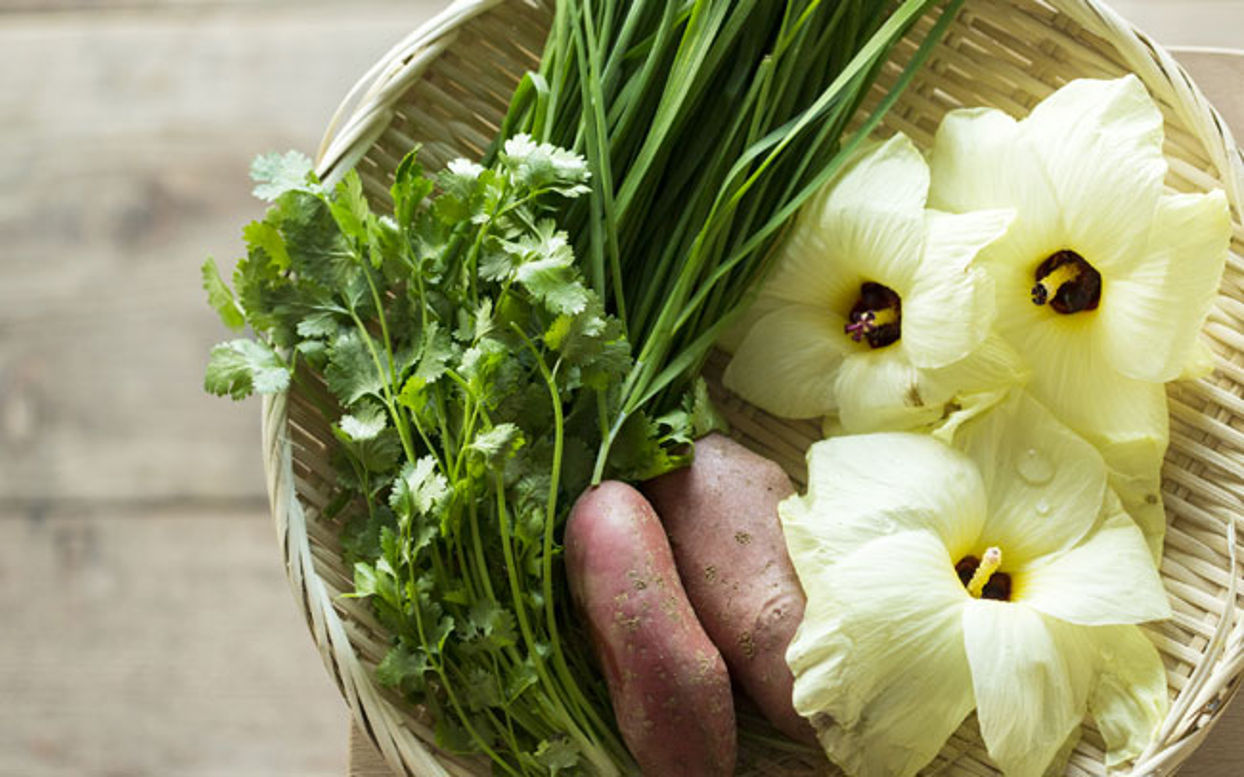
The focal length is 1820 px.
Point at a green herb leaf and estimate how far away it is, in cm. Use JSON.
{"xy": [245, 370], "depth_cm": 58.0}
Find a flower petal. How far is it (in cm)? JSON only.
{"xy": [1101, 165], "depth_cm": 58.6}
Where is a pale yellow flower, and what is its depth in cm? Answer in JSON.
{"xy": [1091, 265], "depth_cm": 60.1}
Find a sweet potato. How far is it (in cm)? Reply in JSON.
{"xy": [739, 565], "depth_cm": 59.6}
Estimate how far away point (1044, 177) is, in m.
0.593
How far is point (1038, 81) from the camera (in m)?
0.638
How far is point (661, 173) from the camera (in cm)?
60.6
